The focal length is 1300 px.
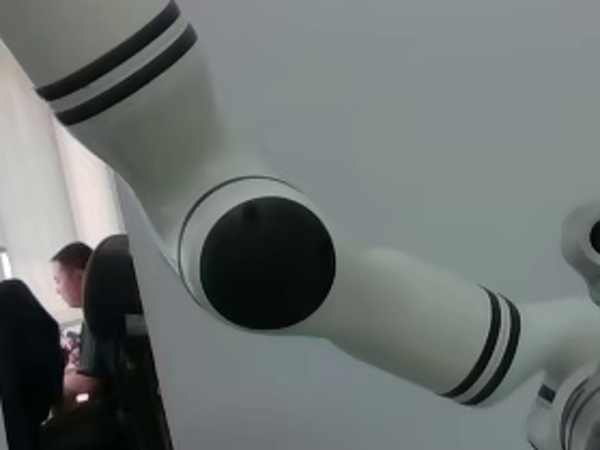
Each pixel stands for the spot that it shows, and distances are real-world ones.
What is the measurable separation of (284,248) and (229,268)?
0.96 inches

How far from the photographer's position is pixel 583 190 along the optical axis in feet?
2.877

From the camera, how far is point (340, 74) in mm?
887

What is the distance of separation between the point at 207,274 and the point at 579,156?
15.96 inches

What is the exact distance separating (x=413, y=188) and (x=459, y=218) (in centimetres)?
3.7

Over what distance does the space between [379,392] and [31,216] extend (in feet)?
15.801

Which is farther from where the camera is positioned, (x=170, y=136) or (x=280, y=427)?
(x=280, y=427)

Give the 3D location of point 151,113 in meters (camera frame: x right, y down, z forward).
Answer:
(-0.062, -0.047, 0.561)

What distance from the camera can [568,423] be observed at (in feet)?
1.863

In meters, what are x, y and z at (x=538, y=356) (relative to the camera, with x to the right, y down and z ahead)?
(0.110, 0.061, 0.595)

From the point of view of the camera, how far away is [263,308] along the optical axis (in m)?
0.549

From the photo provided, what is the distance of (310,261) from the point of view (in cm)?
54.8

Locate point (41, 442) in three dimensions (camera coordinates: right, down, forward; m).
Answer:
(-0.981, 0.834, 5.172)

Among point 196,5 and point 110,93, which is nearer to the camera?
point 110,93

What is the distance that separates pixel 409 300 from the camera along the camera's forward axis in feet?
1.879

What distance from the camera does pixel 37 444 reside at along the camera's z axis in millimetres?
5150

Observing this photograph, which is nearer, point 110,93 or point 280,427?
point 110,93

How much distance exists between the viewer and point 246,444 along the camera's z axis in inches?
35.64

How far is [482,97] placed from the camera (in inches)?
34.62

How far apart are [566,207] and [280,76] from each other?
215mm

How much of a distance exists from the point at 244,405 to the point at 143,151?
0.367 m
